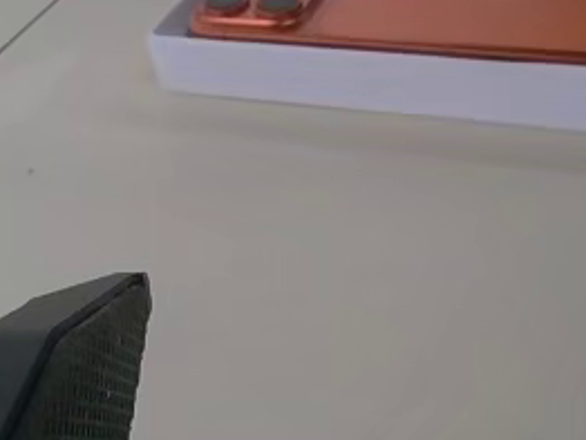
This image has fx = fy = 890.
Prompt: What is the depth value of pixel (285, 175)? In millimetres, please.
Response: 258

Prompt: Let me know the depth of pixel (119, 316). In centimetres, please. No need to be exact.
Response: 9

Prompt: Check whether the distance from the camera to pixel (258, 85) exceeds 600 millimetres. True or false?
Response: false

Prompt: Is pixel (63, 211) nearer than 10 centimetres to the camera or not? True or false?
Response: false

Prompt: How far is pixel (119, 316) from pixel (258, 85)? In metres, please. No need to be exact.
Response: 0.20

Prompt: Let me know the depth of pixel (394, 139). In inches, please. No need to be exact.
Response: 10

